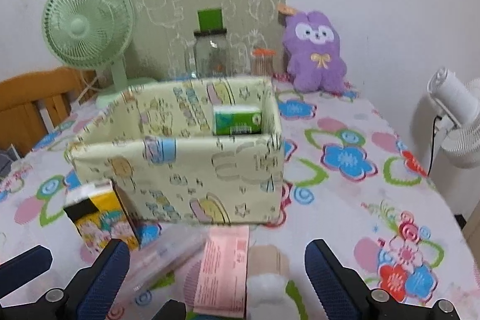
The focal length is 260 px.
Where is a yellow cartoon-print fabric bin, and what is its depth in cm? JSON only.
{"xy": [244, 167], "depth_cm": 20.1}
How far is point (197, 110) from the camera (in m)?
0.330
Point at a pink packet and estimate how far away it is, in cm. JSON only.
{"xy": [222, 280], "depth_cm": 19.3}
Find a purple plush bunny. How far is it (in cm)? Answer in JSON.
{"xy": [317, 66], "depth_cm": 47.8}
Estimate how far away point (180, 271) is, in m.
0.213
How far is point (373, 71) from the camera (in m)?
0.584
